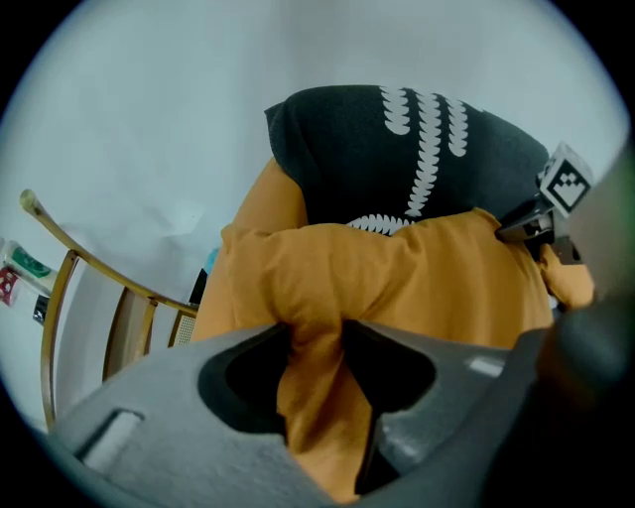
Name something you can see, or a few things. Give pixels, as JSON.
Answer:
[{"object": "orange cushion", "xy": [397, 278]}]

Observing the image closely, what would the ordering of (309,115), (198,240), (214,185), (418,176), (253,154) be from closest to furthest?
(309,115) → (418,176) → (253,154) → (214,185) → (198,240)

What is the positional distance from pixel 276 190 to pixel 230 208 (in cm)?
34.4

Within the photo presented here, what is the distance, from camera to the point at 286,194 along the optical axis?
218 millimetres

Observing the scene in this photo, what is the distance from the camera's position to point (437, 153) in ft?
0.677

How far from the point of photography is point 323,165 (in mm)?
251

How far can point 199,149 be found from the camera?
0.920 feet

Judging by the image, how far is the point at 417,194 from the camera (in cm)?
26.7

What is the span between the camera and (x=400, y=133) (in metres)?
0.201

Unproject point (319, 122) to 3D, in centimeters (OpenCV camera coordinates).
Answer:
(0.4, -21.8, 20.9)

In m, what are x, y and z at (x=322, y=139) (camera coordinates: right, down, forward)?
(0.009, -0.193, 0.224)

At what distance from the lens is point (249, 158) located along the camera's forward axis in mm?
320

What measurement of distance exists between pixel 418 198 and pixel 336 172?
0.594ft

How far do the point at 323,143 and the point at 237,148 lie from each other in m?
0.222

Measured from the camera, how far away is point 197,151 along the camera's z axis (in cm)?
28.4

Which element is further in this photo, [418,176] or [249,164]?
[249,164]

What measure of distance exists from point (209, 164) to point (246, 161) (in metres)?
0.111

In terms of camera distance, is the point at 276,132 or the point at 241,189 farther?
the point at 241,189
